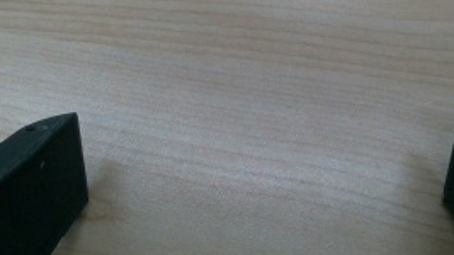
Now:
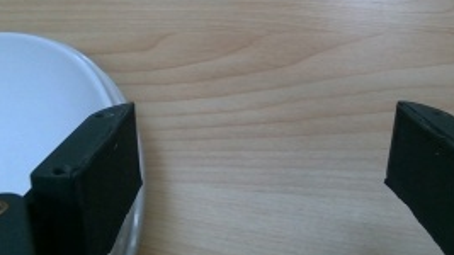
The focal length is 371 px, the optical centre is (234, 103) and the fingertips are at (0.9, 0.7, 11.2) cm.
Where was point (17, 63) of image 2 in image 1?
out of view
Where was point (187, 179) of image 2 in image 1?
out of view
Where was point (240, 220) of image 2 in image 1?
[35, 68]
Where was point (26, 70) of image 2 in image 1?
out of view
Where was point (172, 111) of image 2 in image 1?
out of view
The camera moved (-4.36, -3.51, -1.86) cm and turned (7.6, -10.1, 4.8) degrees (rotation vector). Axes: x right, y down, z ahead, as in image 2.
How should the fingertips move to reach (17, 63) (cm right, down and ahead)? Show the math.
Same point in image 1: out of view, so can't triangulate
Estimated depth ≈ 19.5 cm
Right of the camera = (x − centre x) × depth ÷ focal length = (17 − 234) × 19.5 ÷ 371 = -11.4 cm
Down from the camera = (y − centre y) × depth ÷ focal length = (63 − 103) × 19.5 ÷ 371 = -2.1 cm
From the fingertips = (right, down, depth) − fingertips = (-11.4, -2.1, 19.5) − (0.9, 0.7, 11.2) = (-12.3, -2.8, 8.3) cm
Is that point where the fingertips would close? no
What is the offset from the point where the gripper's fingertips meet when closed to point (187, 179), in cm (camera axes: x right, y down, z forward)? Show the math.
Same point in image 1: out of view, so can't triangulate
Estimated depth ≈ 15.4 cm
Right of the camera = (x − centre x) × depth ÷ focal length = (187 − 234) × 15.4 ÷ 371 = -2.0 cm
Down from the camera = (y − centre y) × depth ÷ focal length = (179 − 103) × 15.4 ÷ 371 = 3.2 cm
From the fingertips = (right, down, depth) − fingertips = (-2.0, 3.2, 15.4) − (0.9, 0.7, 11.2) = (-2.9, 2.5, 4.2) cm
Is that point where the fingertips would close? no
